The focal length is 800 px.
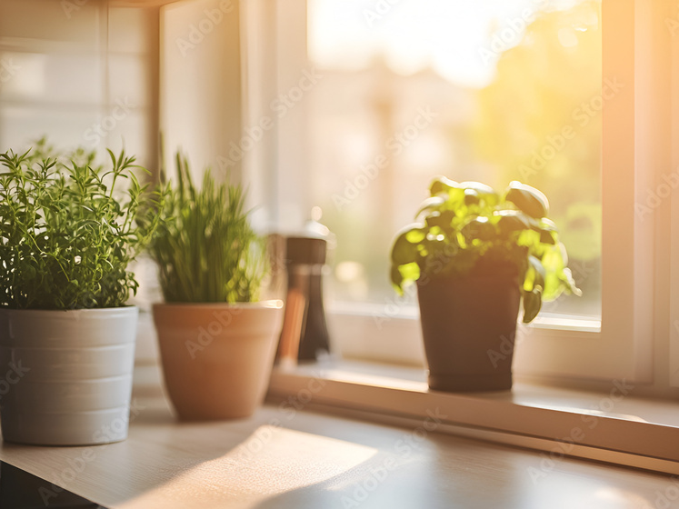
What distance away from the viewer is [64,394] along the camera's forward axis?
95cm

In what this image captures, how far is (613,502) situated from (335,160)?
38.1 inches

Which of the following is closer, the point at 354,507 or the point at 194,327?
the point at 354,507

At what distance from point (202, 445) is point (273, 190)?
68 centimetres

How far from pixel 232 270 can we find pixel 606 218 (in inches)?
20.8

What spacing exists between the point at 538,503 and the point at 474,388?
0.33 m

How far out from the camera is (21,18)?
48.3 inches

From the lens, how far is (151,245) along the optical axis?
1.19 meters

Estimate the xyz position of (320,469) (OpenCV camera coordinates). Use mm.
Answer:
(-21, 237, 884)

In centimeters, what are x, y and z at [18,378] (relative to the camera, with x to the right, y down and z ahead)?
(-38, 15, 95)

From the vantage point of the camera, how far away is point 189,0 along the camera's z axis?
1.41m

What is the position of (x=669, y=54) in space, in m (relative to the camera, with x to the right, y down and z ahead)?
(0.42, -0.25, 1.02)

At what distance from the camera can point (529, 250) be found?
105cm

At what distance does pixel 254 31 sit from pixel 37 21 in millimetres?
452

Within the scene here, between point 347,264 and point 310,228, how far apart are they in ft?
0.65

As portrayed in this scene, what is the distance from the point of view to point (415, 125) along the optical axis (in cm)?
144

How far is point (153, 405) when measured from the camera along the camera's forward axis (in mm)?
1288

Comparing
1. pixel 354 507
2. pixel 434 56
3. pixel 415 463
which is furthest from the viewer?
pixel 434 56

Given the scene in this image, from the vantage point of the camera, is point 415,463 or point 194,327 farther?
point 194,327

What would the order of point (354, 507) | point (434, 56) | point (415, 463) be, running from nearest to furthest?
point (354, 507) < point (415, 463) < point (434, 56)

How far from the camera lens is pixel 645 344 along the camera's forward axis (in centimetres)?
105

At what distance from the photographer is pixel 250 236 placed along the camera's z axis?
1.20 metres

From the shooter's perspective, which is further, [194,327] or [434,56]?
[434,56]
